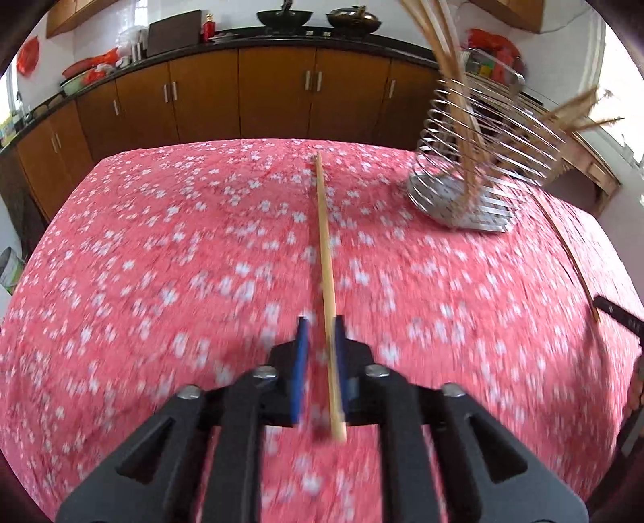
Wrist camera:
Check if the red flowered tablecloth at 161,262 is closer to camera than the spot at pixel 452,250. yep
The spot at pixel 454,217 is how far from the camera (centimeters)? 20.5 centimeters
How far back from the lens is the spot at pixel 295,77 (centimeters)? 96.0 centimeters
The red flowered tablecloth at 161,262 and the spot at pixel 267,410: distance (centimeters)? 14.3 centimeters
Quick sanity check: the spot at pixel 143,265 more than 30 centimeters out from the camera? nope
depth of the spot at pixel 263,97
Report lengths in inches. 40.4 inches
